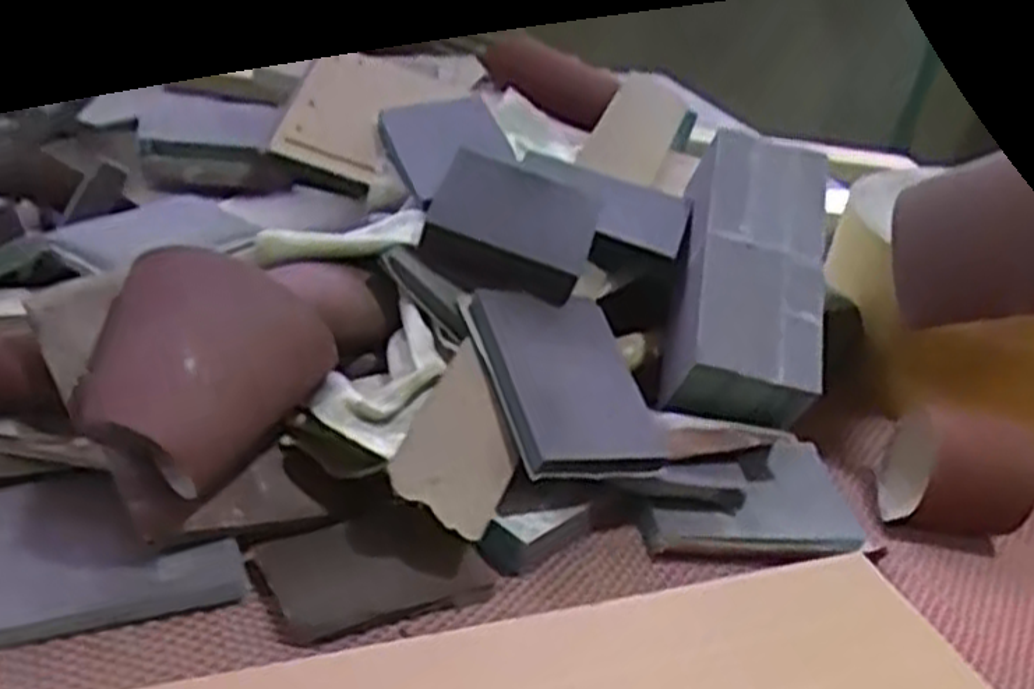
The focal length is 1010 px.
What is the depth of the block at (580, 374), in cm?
57.4
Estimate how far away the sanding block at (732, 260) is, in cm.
63.9
